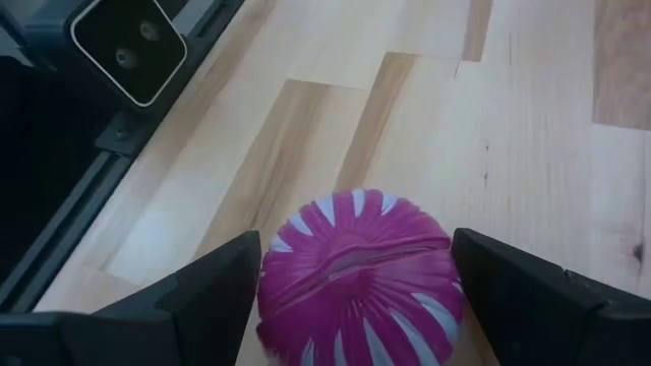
Prompt: Robot, how far are your fingertips from the ball (centimeters)?
Response: 2.6 centimetres.

